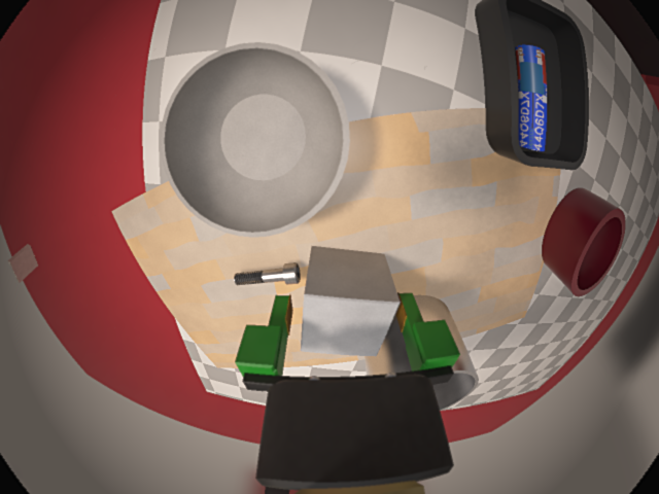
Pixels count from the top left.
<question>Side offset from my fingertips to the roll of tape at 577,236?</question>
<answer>Right: 187 millimeters.</answer>
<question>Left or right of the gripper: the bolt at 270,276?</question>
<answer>Left.</answer>
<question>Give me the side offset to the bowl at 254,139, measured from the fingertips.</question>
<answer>Left: 54 millimeters.</answer>
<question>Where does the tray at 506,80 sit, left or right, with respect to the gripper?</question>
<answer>Right.</answer>
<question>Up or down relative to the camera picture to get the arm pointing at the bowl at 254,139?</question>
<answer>Up.</answer>
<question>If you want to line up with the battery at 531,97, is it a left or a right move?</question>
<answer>Right.</answer>
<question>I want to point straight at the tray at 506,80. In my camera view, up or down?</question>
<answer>Up.</answer>
